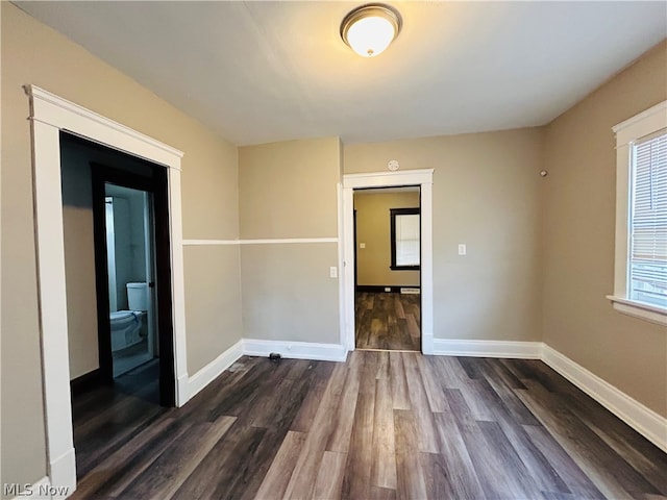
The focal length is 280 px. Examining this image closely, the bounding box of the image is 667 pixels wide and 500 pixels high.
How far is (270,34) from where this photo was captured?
62.3 inches

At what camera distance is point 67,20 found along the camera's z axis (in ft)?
4.69

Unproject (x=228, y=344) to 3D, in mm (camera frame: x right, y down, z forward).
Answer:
(-1187, 1069, 3160)

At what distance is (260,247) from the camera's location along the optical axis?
3.38m

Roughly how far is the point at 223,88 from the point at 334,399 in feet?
8.78

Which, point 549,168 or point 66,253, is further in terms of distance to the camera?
point 549,168

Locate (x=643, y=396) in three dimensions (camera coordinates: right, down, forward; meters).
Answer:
(2.10, 0.99, 1.89)

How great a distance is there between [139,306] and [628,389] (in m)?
5.30

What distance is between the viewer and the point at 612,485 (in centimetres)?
150

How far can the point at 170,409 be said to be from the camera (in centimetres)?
231

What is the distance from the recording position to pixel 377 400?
2.40 metres

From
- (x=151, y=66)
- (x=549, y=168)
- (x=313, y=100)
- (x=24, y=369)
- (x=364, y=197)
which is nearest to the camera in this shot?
(x=24, y=369)

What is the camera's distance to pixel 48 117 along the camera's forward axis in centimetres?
145

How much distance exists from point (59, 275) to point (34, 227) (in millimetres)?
274

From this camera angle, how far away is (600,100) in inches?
88.3

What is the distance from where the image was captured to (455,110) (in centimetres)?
259

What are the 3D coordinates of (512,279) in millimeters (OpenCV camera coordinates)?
(2025, 337, 3160)

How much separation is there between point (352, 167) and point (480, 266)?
6.32 feet

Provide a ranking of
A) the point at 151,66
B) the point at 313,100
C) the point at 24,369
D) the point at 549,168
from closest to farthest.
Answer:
the point at 24,369 → the point at 151,66 → the point at 313,100 → the point at 549,168

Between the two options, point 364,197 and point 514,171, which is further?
point 364,197

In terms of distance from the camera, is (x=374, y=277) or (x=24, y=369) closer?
(x=24, y=369)

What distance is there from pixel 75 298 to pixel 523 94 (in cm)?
435

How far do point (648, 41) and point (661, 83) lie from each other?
0.27 m
